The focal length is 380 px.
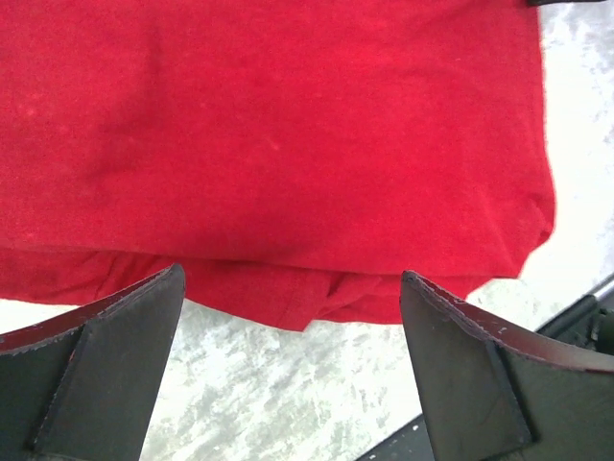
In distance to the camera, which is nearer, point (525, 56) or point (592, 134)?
point (525, 56)

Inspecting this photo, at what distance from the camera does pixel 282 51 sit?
0.986ft

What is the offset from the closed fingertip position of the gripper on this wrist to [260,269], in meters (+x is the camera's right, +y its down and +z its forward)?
(-0.027, 0.009, 0.127)

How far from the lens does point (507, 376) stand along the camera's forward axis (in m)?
0.07

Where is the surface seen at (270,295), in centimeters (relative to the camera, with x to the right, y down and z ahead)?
(-2.6, 4.6, 27.6)

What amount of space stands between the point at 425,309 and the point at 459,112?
0.32 metres

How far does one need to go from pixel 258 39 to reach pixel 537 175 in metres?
0.33

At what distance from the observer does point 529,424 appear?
0.06 meters

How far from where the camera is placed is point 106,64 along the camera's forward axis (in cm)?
24.8

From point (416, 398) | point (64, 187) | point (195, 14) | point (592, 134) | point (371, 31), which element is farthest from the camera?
point (592, 134)

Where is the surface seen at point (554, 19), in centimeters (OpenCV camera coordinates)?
(30.2, -25.8, 45.0)

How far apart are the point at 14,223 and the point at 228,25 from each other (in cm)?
20.0

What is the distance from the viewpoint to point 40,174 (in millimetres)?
230

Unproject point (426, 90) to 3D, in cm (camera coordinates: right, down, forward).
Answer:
(11.6, -13.7, 36.0)

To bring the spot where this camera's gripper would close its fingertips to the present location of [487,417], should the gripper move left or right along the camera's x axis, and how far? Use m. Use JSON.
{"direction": "right", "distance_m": 0.044}

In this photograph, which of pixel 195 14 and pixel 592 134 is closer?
pixel 195 14

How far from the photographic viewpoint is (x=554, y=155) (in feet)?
1.48

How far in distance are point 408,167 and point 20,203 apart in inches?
11.37

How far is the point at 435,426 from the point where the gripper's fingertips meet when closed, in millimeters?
71

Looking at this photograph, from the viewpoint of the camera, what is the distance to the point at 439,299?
110 mm

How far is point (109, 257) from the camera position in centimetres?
25.0

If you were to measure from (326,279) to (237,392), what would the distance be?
0.11 meters

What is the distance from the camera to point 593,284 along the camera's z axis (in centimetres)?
48.7

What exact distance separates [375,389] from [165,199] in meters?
0.25

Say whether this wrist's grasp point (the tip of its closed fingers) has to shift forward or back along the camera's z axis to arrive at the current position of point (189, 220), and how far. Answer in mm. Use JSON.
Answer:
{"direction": "forward", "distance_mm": 111}

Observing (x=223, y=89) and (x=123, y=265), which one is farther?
(x=223, y=89)

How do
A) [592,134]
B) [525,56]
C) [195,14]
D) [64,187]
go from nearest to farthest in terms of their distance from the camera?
[64,187] < [195,14] < [525,56] < [592,134]
